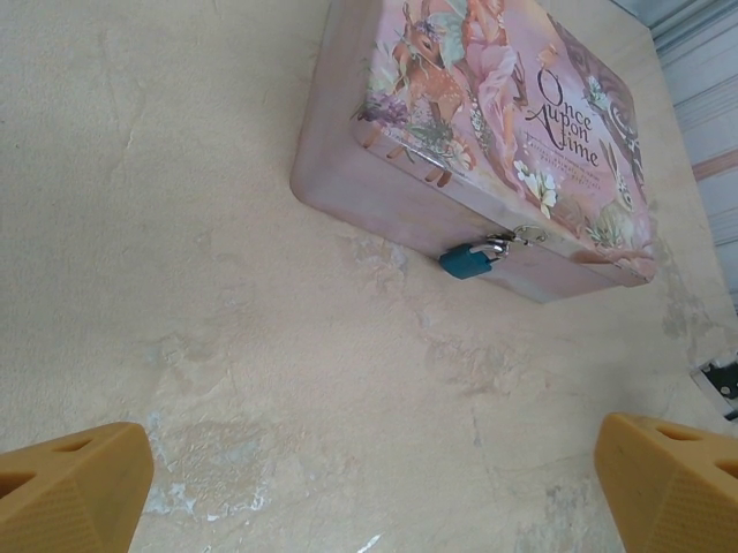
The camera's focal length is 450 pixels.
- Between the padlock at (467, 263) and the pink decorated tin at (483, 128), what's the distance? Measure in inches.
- roughly 3.4 inches
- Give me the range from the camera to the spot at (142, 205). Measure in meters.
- I'd estimate 0.217 meters.
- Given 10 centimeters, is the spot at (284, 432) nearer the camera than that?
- no
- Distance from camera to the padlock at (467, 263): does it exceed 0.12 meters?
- yes
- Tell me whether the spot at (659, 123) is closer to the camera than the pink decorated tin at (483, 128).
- no
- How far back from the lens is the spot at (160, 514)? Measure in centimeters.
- Roughly 18.9 centimeters from the viewpoint.
